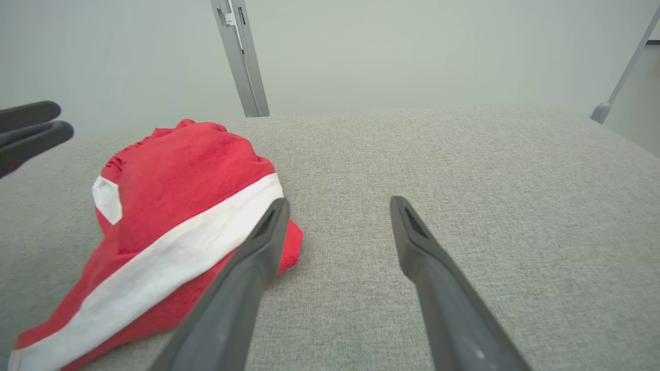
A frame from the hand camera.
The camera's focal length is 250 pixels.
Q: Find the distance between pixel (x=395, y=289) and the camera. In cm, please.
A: 17
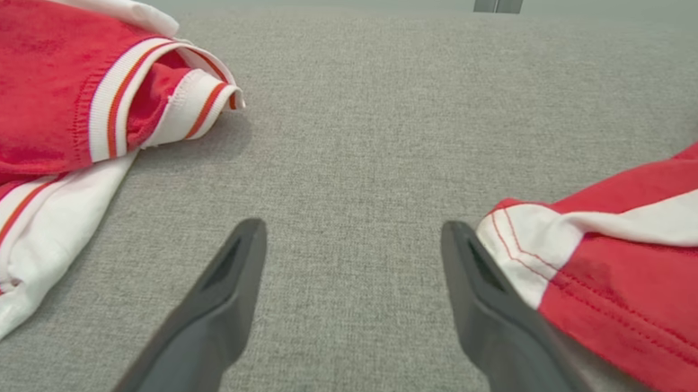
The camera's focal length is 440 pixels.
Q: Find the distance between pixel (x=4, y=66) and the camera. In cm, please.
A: 20
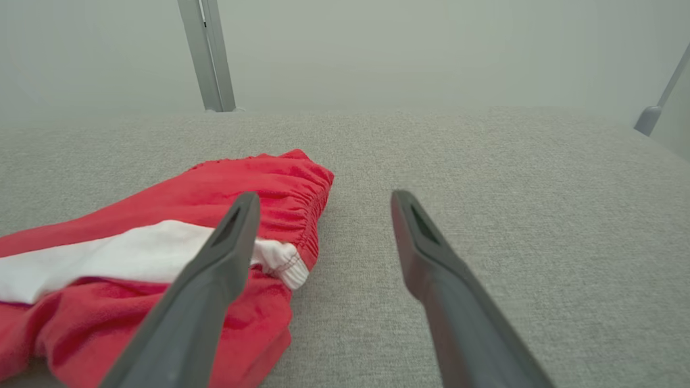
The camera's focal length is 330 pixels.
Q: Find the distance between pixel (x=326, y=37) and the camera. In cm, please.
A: 65
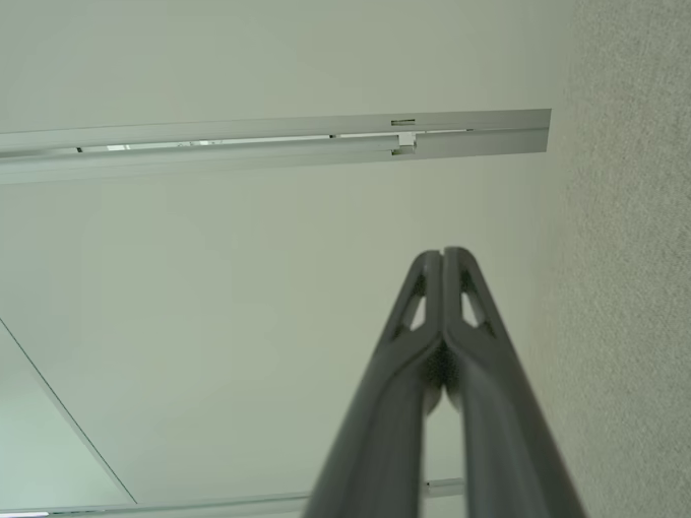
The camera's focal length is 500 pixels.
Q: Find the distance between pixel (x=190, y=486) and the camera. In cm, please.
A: 136
